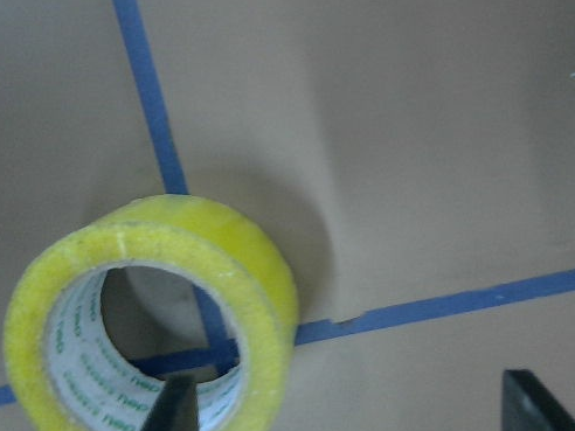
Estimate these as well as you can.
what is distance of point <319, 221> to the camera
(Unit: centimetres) Roughly 24.2 cm.
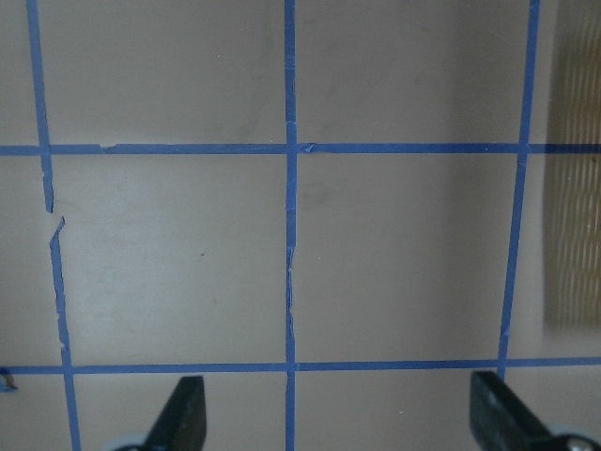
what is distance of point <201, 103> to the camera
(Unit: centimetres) Roughly 42.9 cm.
